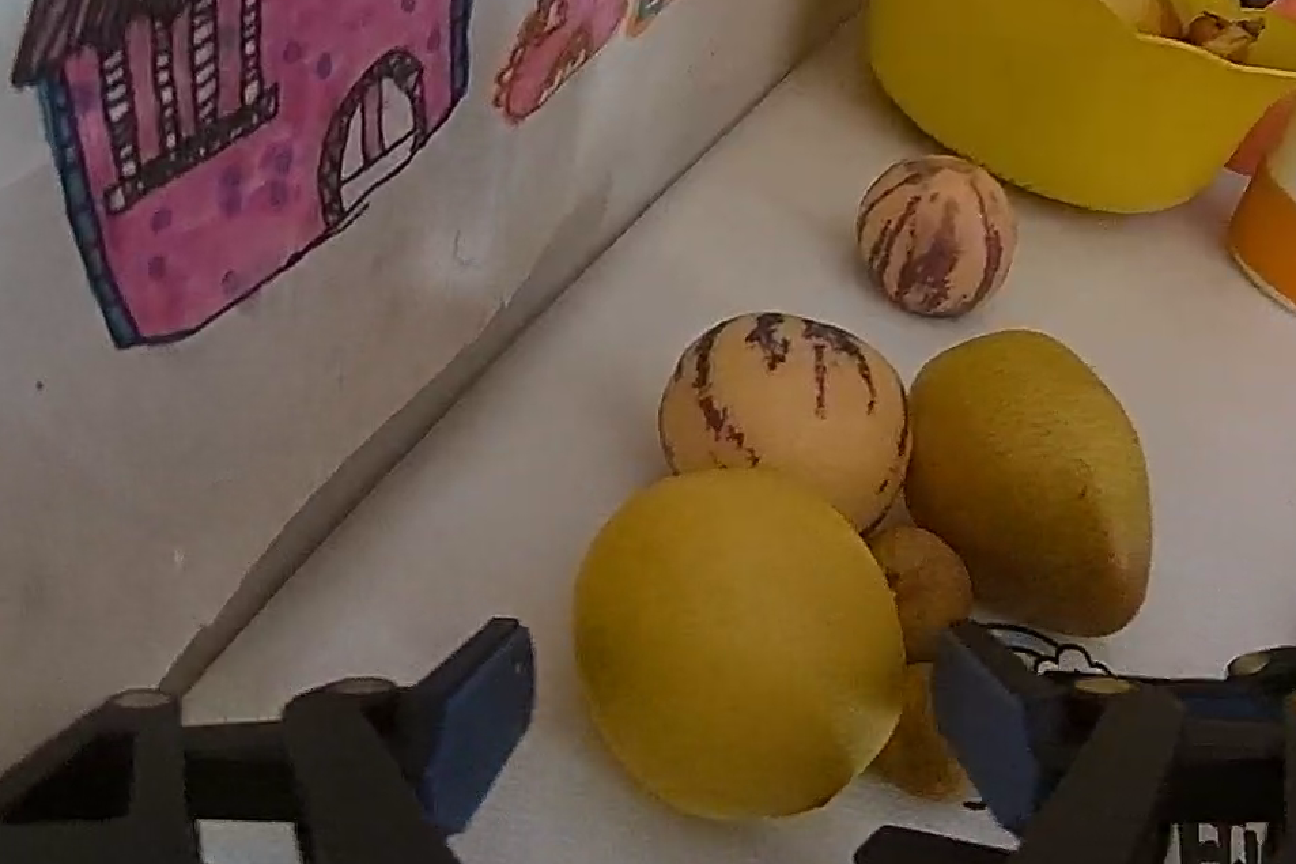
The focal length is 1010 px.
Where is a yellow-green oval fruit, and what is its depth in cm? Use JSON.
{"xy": [737, 633], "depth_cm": 14.3}
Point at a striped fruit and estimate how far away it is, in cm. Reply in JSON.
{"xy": [933, 229], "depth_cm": 28.9}
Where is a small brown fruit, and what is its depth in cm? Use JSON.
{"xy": [933, 591], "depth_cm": 19.5}
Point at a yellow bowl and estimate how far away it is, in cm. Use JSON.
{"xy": [1016, 68], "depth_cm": 33.8}
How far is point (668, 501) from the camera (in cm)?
15.8
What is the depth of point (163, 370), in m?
0.11
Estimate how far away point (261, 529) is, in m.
0.15
